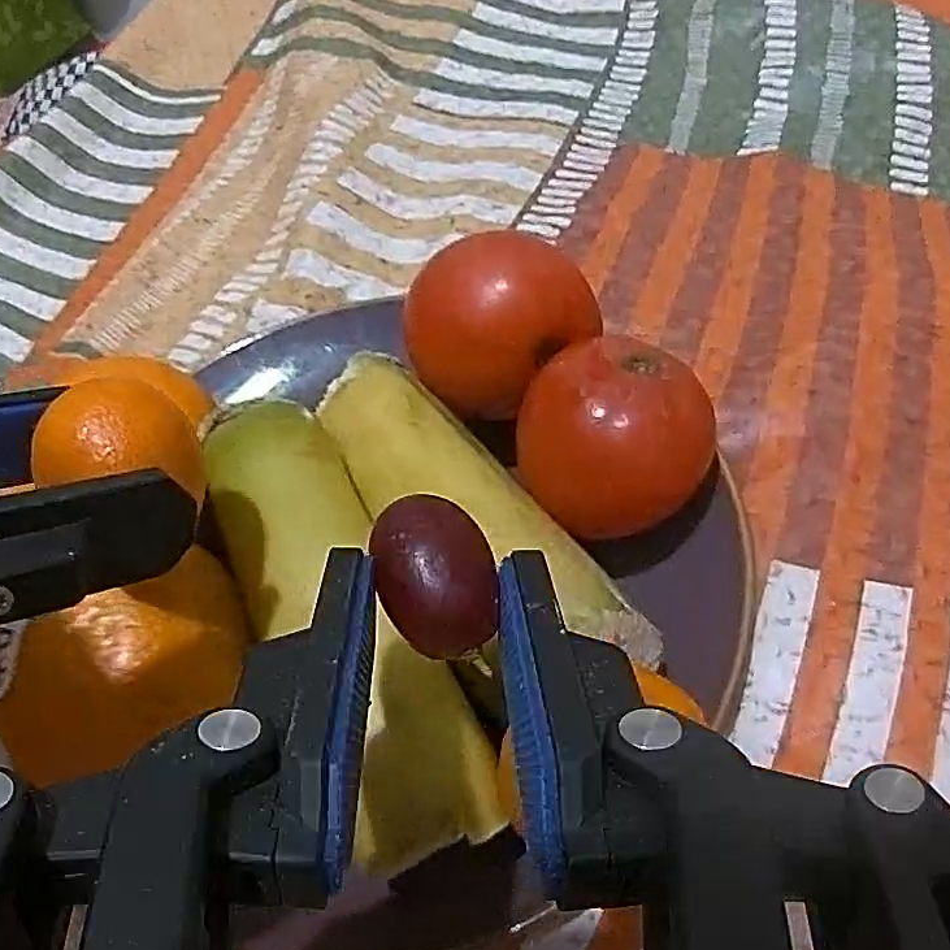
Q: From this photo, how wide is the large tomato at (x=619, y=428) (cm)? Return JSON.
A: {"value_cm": 4.5}
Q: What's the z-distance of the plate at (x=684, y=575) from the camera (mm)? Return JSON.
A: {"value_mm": 170}
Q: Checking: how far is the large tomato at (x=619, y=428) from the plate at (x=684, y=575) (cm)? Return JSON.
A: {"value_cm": 3.8}
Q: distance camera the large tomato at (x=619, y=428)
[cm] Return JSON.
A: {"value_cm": 16.5}
